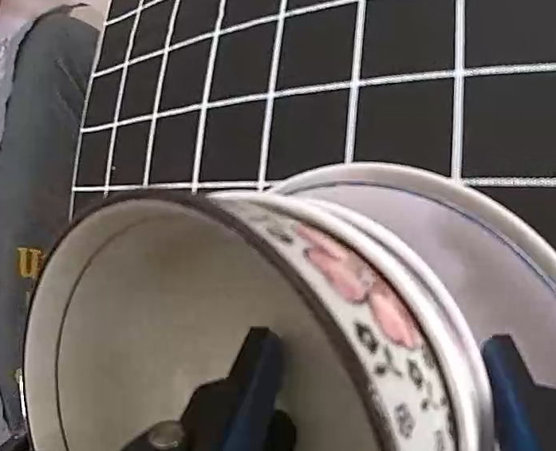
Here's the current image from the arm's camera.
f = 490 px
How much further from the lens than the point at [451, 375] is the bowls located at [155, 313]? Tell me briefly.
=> Just about 5.4 centimeters.
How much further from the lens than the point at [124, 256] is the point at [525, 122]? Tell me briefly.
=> Just about 3.6 centimeters.
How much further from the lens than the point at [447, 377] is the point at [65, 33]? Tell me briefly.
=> Just about 50.9 centimeters.
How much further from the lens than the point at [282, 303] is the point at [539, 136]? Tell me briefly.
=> Just about 3.5 centimeters.
